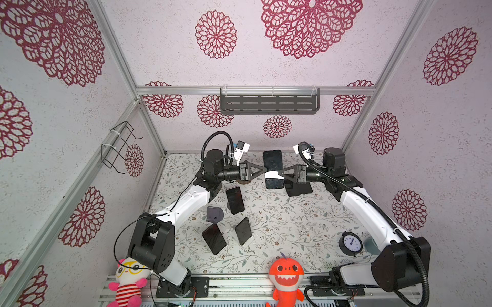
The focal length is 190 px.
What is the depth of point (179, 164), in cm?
118.0
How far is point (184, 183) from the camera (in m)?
1.081
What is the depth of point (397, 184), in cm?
85.2
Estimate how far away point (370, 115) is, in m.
1.034
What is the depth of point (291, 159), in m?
1.208
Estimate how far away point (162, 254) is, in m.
0.440
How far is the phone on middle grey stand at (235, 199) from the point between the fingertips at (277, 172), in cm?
28.4
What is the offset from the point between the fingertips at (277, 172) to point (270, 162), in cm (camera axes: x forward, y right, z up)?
0.5, -2.8, 3.8
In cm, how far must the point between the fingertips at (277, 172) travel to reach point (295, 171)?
6.8
